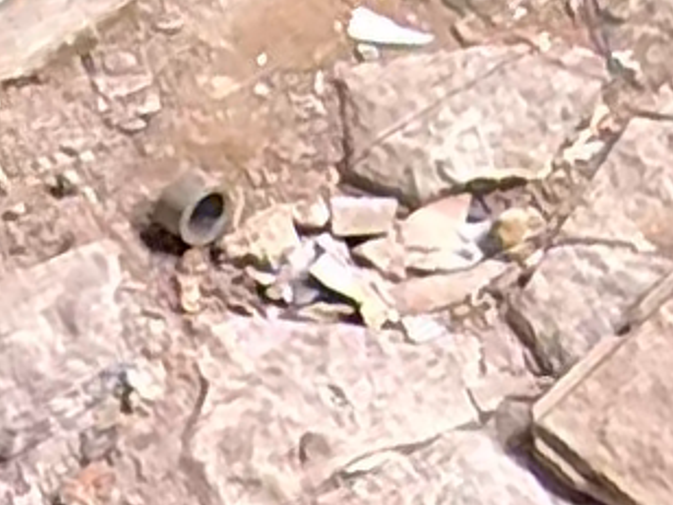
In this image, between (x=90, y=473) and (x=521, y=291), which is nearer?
(x=90, y=473)

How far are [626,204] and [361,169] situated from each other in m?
0.181

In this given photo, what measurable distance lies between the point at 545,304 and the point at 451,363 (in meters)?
0.076

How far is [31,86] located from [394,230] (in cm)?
28.1

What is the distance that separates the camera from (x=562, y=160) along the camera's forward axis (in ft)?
2.905

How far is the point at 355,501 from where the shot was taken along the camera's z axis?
2.349ft

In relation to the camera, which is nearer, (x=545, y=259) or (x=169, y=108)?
(x=545, y=259)

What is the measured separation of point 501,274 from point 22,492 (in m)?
0.320

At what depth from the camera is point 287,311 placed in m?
0.822

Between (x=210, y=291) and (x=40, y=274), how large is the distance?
10.4cm

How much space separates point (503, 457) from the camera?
28.79 inches

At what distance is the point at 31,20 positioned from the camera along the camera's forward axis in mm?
977

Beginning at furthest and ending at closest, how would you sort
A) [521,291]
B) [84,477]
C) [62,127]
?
[62,127], [521,291], [84,477]

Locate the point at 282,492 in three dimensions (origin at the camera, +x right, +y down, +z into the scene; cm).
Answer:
(-2.9, 13.3, 72.4)

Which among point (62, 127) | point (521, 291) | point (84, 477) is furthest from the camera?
point (62, 127)

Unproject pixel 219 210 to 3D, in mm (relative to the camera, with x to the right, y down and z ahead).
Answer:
(-76, -27, 866)

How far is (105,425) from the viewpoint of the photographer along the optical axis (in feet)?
2.498

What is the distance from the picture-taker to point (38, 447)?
2.473 ft

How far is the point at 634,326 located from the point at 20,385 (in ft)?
1.168

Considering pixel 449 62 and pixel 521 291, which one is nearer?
pixel 521 291

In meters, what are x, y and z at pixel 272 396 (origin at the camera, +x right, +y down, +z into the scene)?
(-0.037, 0.084, 0.763)

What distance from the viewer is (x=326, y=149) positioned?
910mm

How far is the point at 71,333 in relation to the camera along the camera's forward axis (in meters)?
0.761
